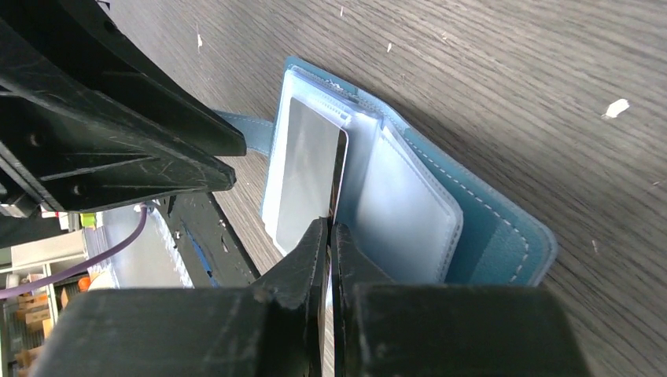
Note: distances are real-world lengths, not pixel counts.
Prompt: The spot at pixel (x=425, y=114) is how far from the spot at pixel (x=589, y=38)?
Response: 5.3 cm

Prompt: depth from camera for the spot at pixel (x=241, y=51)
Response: 22.3 cm

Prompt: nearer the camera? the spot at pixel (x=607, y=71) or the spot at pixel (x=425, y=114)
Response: The spot at pixel (x=607, y=71)

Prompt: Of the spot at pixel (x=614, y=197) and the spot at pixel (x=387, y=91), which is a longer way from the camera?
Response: The spot at pixel (x=387, y=91)

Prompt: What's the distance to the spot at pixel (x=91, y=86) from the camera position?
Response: 15.5 cm

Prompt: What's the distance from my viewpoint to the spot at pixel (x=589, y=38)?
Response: 9.0 cm

